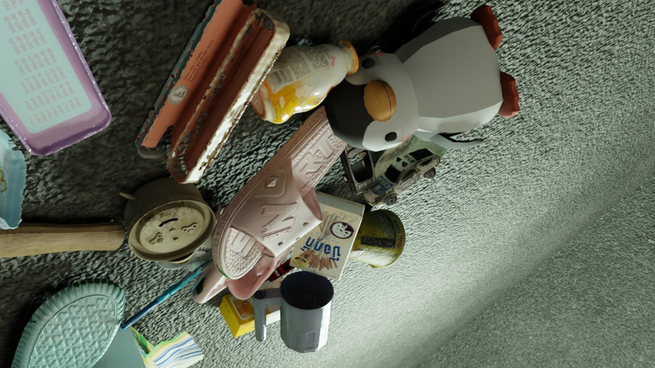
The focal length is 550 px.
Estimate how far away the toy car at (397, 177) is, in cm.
73.5
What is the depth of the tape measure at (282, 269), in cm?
87.7
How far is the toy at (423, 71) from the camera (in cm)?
60.2
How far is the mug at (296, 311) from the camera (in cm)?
85.8
